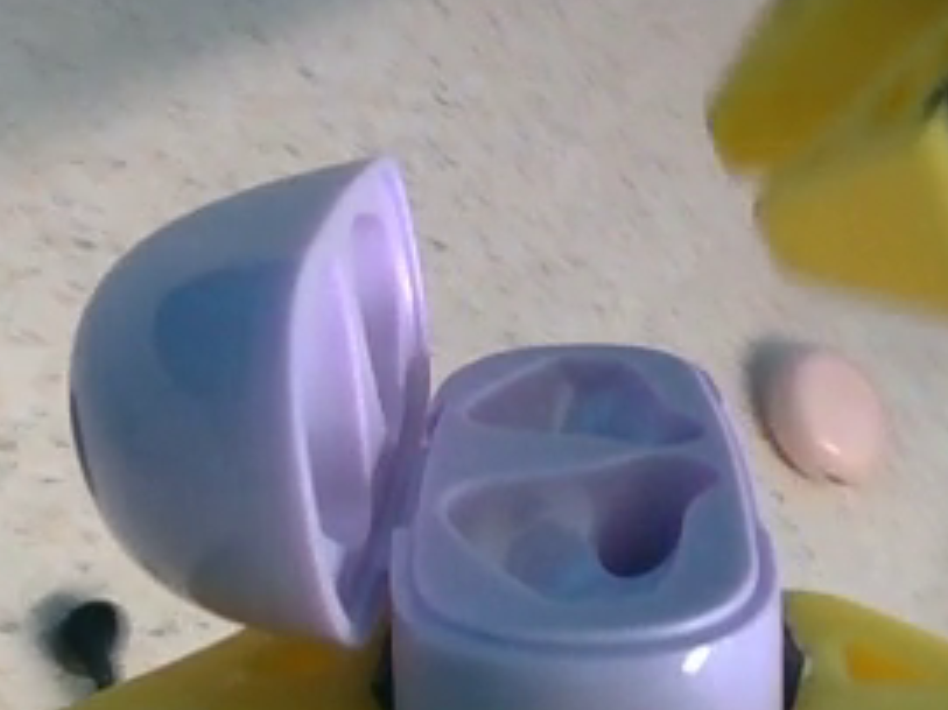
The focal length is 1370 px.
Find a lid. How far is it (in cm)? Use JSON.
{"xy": [250, 382], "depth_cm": 7.4}
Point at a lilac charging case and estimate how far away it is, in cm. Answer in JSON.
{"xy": [547, 522], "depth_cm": 7.9}
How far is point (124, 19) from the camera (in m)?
0.39
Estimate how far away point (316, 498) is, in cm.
7.4
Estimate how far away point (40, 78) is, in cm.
36.5
